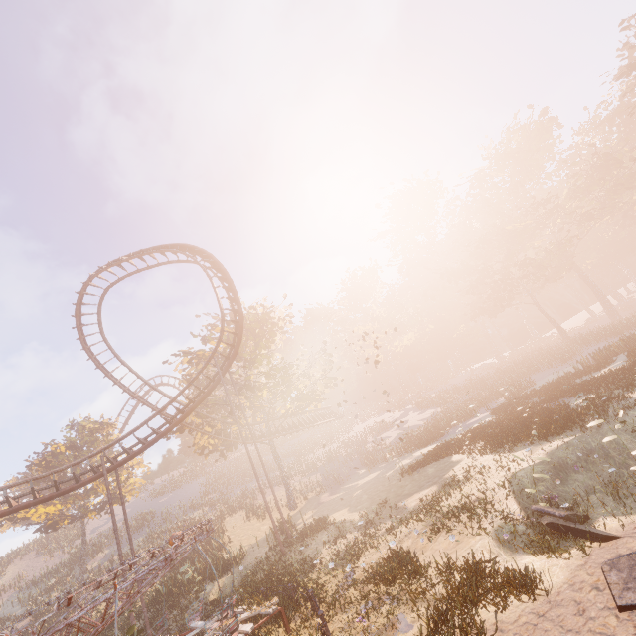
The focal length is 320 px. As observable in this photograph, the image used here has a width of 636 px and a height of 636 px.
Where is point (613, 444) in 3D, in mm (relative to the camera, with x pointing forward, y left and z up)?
(10242, -9522, -4081)

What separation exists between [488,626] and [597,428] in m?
8.32

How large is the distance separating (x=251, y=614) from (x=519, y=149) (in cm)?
6819

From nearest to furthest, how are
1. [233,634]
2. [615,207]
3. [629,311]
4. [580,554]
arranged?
[580,554] < [233,634] < [615,207] < [629,311]

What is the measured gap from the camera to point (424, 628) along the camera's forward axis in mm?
7141

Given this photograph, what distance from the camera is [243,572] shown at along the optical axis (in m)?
18.5

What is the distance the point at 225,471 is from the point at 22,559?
3005 cm

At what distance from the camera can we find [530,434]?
14.9m

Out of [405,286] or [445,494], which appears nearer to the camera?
[445,494]

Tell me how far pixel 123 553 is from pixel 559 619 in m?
42.5

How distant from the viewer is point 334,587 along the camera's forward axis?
11.5 meters

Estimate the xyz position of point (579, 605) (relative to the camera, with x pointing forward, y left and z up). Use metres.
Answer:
(6.10, -5.02, -5.52)

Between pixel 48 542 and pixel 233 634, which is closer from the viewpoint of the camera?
pixel 233 634

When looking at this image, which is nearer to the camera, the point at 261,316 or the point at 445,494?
the point at 445,494

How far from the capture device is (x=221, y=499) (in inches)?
1645

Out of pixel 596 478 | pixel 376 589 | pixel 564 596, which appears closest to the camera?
pixel 564 596

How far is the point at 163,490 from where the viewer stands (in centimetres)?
6134

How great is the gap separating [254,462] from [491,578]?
5485cm

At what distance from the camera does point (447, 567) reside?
8.81 meters

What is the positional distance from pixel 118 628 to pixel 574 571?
24.4m

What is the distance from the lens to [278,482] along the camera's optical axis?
130ft

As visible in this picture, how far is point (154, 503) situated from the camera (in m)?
54.2

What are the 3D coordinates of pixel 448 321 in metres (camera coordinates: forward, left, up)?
(61.72, -25.36, -0.68)
